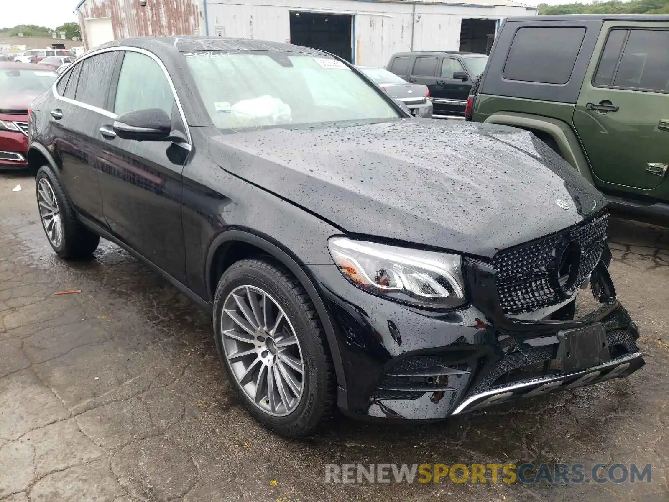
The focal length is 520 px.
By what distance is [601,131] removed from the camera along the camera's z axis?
177 inches

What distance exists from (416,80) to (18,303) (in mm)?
10867

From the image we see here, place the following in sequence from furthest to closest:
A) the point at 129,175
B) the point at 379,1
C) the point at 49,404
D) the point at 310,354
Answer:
the point at 379,1 > the point at 129,175 > the point at 49,404 > the point at 310,354

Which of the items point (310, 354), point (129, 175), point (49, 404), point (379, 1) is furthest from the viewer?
point (379, 1)

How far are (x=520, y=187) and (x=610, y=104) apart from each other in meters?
2.93

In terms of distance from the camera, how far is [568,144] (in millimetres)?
4645

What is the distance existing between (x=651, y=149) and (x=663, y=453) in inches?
113

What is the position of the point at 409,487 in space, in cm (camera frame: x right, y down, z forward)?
(30, 95, 209)

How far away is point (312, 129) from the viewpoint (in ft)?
8.98

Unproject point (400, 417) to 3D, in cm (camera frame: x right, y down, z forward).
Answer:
(24, 61, 189)

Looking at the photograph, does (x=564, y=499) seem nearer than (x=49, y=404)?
Yes

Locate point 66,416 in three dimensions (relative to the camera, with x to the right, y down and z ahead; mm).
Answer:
(-1281, 790, 2473)

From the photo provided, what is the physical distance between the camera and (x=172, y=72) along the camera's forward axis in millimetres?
2818

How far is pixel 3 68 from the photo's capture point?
28.6 ft

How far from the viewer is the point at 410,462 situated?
7.27 feet

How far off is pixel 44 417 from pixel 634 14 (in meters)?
5.31

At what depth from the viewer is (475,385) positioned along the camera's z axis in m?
1.86

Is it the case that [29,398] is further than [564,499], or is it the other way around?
[29,398]

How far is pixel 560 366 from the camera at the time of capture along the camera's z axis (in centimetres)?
196

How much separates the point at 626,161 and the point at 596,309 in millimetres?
2704

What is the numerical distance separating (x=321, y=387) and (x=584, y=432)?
1282mm

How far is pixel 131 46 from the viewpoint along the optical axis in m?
3.30

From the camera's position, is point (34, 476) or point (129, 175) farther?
point (129, 175)
